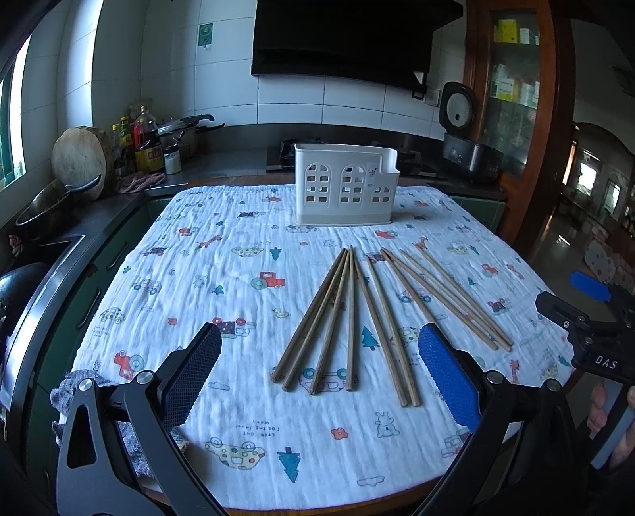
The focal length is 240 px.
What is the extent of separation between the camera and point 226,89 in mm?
930

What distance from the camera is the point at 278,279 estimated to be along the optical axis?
0.325 meters

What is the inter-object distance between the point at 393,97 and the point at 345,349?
1.324m

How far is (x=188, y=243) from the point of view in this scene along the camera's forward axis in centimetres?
38.7

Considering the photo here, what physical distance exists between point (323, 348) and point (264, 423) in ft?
0.321

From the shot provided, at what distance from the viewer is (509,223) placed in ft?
3.118

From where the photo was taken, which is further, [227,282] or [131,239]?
[131,239]

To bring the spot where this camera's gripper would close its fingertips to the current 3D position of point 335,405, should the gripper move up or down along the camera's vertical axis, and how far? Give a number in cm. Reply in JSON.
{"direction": "down", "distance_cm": 10.0}

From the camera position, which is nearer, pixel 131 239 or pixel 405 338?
pixel 405 338

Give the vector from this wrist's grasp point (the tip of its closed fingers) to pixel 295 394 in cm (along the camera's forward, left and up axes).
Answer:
(6.8, 2.3, -9.1)

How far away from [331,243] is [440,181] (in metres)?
0.724

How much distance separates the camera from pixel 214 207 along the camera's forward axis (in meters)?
0.508

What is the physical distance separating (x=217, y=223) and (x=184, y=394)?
42.4 cm

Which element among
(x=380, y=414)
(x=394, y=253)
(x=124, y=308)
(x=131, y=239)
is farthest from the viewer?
(x=131, y=239)

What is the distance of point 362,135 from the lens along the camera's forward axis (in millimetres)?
1177

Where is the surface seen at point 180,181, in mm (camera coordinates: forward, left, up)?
(705, 473, 255)

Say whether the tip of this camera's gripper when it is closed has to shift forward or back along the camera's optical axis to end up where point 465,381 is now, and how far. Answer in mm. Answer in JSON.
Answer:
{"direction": "back", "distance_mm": 66}

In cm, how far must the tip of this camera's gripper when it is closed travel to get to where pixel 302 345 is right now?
12.9

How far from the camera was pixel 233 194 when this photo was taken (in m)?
0.566

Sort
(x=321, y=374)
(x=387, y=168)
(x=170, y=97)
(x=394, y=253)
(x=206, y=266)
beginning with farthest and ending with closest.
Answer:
(x=170, y=97) → (x=387, y=168) → (x=394, y=253) → (x=206, y=266) → (x=321, y=374)

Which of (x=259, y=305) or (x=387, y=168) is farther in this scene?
(x=387, y=168)

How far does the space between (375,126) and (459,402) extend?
1371 mm

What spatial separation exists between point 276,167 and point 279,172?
0.056m

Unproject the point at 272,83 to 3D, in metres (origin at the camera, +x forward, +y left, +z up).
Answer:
(0.960, 0.232, 0.845)

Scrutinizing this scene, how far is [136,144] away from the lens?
68.4 cm

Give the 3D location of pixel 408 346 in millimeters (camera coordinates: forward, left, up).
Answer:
(246, -98, -99)

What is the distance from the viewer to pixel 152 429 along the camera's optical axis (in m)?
0.040
